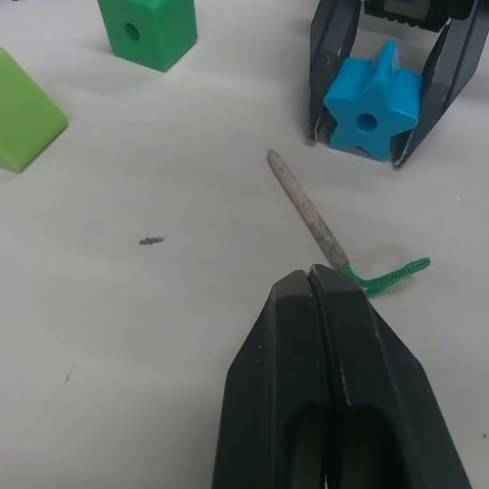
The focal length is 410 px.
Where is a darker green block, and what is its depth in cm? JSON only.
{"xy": [151, 33], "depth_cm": 16.4}
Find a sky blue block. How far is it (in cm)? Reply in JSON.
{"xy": [371, 99], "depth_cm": 13.4}
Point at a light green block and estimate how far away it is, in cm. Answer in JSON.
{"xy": [3, 120], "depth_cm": 13.6}
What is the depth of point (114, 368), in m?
0.109
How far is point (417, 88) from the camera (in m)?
0.144
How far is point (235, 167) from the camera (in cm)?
15.1
